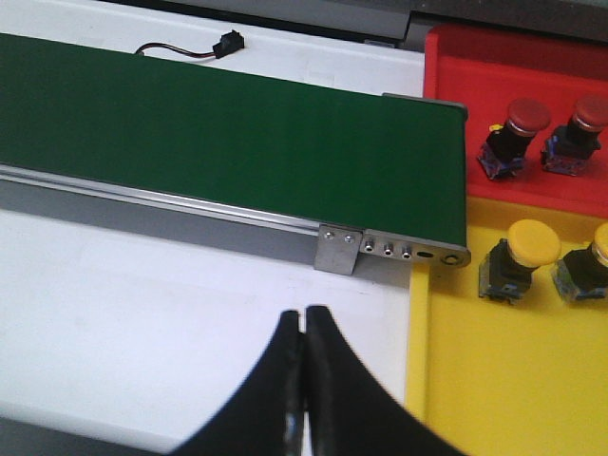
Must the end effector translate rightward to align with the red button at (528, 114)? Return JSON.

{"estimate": true}

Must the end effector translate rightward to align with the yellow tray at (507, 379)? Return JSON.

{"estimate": true}

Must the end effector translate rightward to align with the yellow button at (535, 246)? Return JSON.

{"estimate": true}

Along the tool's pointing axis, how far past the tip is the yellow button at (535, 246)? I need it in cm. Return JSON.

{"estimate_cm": 21.0}

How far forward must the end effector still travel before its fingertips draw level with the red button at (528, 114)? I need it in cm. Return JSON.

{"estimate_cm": 31.9}

